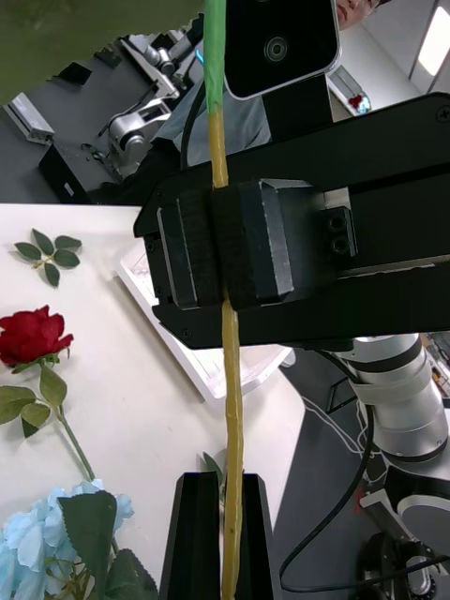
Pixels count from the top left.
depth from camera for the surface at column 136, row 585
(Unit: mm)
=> around 378 mm
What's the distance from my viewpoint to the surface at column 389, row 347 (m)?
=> around 0.289 m
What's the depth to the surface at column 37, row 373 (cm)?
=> around 47.7 cm
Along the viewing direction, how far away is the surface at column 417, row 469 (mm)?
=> around 326 mm
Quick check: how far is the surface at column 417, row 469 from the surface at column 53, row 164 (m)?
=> around 2.323 m
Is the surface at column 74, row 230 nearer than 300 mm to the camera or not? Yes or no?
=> no
